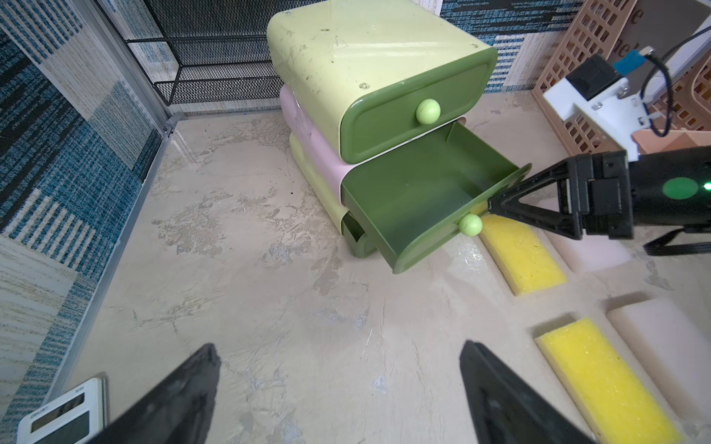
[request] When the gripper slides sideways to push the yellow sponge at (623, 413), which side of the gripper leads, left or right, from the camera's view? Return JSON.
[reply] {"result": "right"}
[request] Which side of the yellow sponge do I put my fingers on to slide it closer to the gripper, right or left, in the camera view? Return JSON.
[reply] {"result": "right"}
